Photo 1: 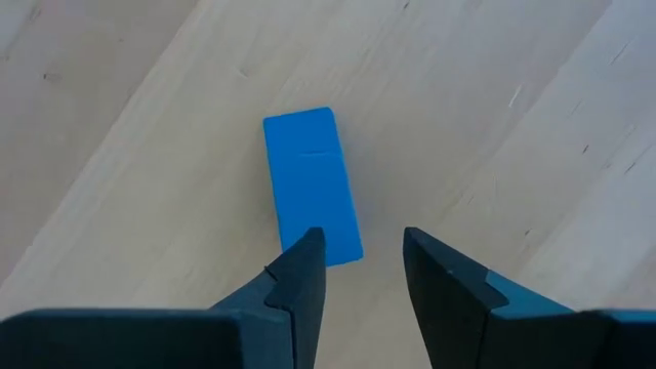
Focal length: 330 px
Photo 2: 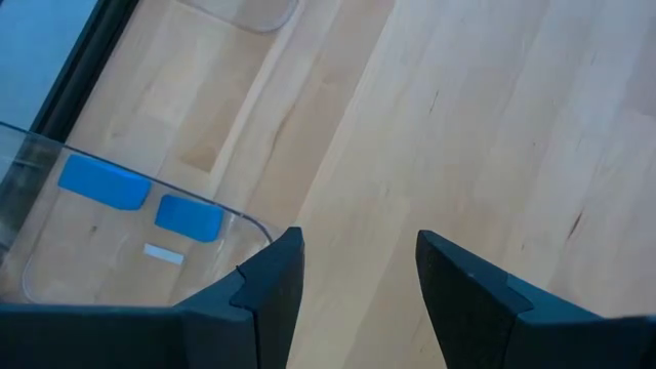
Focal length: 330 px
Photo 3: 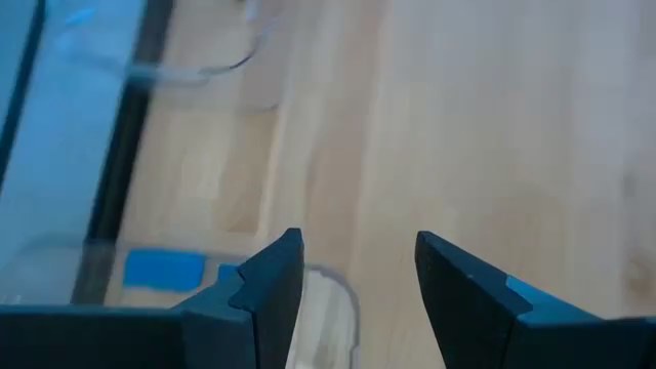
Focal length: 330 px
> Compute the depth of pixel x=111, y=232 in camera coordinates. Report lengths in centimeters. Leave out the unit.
34.7
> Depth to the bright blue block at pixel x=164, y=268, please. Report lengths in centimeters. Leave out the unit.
30.6
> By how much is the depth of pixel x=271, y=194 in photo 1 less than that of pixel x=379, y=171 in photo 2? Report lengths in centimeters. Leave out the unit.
16.6
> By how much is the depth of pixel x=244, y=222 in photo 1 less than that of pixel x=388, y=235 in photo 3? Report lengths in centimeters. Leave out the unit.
16.4
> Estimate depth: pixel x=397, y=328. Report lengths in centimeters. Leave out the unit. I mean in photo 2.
30.3
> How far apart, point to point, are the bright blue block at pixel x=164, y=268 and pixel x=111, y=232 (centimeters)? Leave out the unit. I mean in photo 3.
9.2
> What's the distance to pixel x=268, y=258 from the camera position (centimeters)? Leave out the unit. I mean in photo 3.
8.1
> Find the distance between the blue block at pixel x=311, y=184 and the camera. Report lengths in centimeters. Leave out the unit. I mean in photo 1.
13.0
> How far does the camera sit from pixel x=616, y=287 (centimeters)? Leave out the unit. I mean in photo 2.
30.3
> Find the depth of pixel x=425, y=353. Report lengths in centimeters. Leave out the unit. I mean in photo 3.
29.6
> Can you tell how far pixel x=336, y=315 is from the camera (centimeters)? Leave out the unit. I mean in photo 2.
30.6
